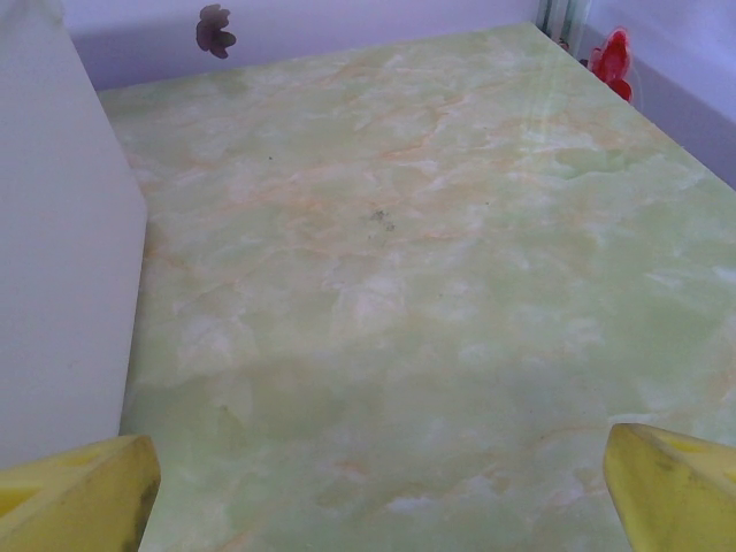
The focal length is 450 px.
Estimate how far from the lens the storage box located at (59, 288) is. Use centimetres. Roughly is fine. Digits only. 14
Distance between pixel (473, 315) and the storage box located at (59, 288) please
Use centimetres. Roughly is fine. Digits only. 16
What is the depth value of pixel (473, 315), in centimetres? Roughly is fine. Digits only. 20
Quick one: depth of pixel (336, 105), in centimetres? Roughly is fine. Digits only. 33
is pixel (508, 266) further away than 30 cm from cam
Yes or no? no
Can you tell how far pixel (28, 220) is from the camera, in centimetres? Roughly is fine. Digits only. 13
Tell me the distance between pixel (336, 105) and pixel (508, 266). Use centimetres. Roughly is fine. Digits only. 19
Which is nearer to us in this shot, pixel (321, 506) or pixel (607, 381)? pixel (321, 506)
